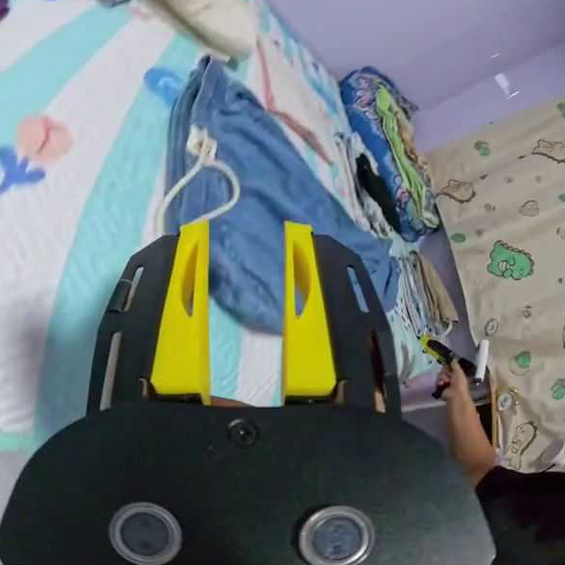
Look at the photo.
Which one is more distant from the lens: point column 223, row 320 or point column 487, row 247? That's point column 487, row 247.
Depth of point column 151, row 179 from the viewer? About 1.0 feet from the camera.
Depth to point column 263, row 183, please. I'd estimate 1.6 feet.
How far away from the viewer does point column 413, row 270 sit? Close to 4.9 feet.
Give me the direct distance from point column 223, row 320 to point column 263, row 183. About 0.9 feet, straight-line.
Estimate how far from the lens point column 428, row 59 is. Roughly 5.0 feet.
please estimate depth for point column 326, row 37 Roughly 4.6 feet.
